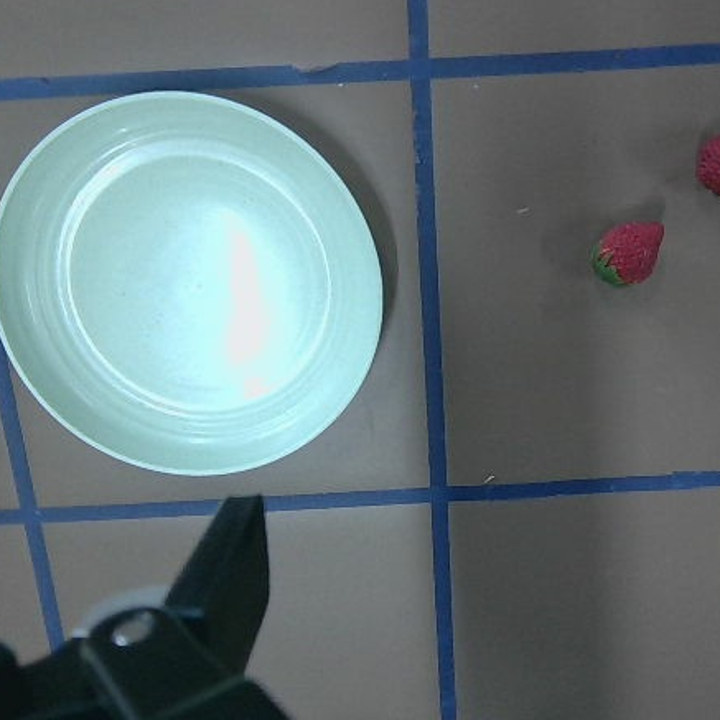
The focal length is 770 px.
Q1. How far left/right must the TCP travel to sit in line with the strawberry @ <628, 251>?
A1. Right: 7.8 centimetres

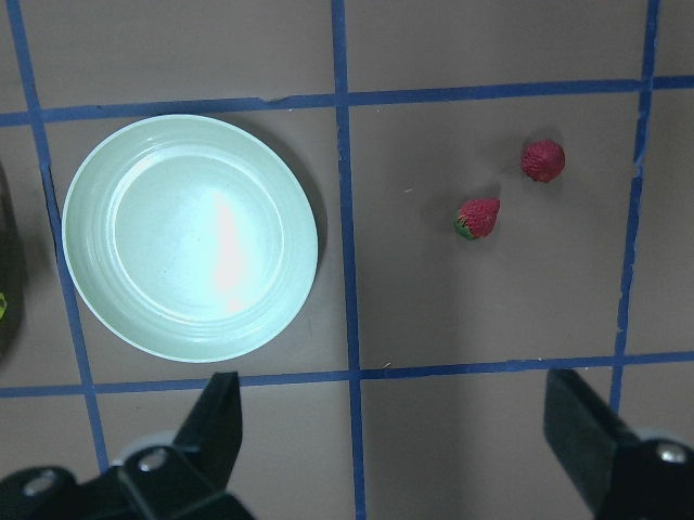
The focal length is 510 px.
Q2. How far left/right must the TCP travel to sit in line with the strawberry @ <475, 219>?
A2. Right: 7.7 centimetres

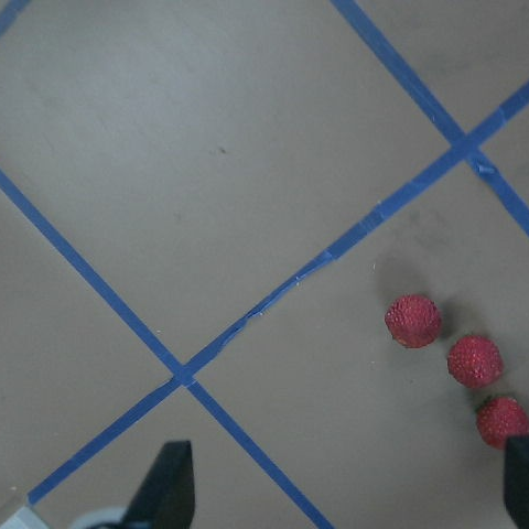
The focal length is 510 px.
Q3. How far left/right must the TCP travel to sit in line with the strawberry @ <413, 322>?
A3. Right: 4.7 centimetres

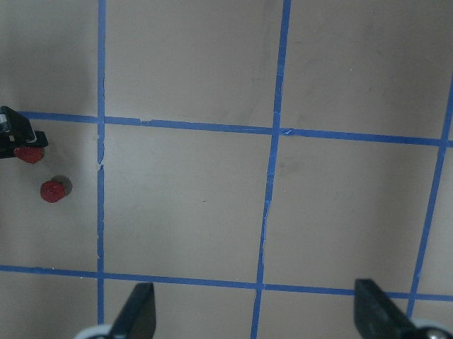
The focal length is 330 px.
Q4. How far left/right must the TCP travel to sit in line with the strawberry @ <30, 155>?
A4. Left: 27.3 centimetres

